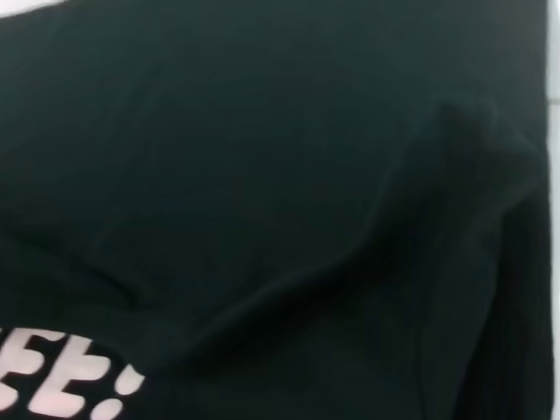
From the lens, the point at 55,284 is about 34.3cm away.
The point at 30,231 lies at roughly 37.7cm from the camera.
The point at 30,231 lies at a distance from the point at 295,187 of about 17.3cm.
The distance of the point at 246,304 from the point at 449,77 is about 17.6cm.
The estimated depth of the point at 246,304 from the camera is 27.9cm.
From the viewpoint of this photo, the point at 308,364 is 26.1cm away.
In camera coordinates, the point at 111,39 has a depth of 50.6cm.
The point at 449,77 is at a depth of 34.6cm.
